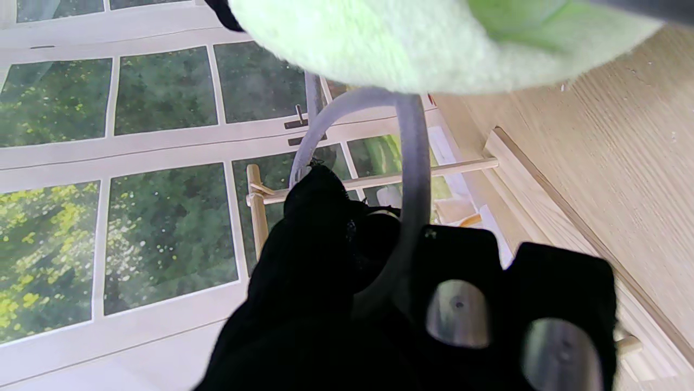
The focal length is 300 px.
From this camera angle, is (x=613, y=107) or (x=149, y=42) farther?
(x=149, y=42)

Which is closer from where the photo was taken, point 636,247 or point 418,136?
point 418,136

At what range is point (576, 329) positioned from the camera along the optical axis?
0.232ft

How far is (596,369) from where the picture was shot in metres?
0.066

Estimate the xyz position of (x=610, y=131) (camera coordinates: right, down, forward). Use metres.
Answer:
(0.238, -0.061, 0.273)

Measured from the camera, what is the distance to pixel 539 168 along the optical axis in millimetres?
357

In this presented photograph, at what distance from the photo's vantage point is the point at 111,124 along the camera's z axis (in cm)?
54.1

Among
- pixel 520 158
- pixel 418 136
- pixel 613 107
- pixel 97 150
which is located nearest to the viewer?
pixel 418 136

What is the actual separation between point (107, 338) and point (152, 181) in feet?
0.802

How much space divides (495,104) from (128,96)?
2.169ft

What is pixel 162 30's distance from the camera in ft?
2.168

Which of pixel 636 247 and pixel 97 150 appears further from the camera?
pixel 97 150

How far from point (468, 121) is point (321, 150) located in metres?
0.276

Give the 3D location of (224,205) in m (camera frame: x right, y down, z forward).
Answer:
(-0.222, 0.014, 0.505)

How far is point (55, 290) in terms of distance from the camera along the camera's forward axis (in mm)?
408

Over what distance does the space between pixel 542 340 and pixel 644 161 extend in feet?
0.922

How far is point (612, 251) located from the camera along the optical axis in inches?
11.68

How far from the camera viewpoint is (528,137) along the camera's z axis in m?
0.361

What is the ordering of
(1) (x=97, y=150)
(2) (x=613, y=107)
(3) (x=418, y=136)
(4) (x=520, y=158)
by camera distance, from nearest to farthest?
1. (3) (x=418, y=136)
2. (2) (x=613, y=107)
3. (4) (x=520, y=158)
4. (1) (x=97, y=150)

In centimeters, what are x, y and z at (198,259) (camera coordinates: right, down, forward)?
(-24.4, 9.8, 46.0)

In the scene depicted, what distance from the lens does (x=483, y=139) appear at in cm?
43.9

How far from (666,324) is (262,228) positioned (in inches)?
16.16

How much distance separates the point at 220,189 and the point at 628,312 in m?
0.571
